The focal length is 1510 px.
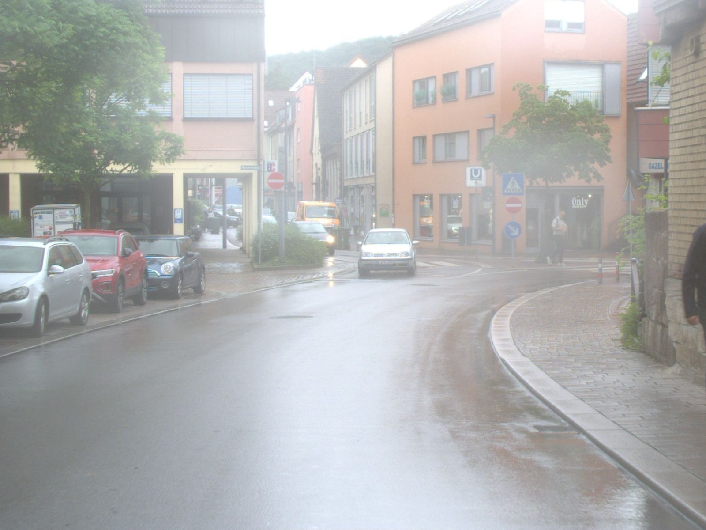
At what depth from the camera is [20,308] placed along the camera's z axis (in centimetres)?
2208

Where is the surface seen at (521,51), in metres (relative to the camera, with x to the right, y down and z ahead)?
(7.31, -9.18, 65.48)

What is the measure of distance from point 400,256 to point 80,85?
80.1 ft

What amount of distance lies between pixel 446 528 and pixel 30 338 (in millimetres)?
15439

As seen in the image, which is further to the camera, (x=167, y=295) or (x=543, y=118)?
(x=543, y=118)

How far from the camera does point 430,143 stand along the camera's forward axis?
250ft

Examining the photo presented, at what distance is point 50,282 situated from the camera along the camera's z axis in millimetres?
22726

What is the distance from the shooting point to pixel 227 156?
5168 centimetres

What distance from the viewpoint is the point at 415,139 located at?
3075 inches

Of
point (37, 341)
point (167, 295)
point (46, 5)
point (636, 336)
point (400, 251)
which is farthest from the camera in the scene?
point (400, 251)

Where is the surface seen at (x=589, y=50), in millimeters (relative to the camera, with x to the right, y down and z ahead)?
(10372, -9354, 66399)

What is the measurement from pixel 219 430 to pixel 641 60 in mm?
63646

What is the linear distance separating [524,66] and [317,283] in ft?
64.9

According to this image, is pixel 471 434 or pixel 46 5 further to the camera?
pixel 46 5

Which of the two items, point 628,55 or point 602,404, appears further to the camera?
point 628,55

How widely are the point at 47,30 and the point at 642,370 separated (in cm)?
738

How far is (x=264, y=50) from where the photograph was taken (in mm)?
51579

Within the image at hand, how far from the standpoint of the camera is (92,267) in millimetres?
25082

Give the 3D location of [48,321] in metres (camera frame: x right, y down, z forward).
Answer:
(-4.53, 0.83, 22.50)

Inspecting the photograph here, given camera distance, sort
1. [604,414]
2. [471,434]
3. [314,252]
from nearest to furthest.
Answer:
[471,434] < [604,414] < [314,252]

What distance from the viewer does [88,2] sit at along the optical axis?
17731 mm

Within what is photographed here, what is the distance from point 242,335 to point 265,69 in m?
30.5

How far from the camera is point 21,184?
55.0 metres
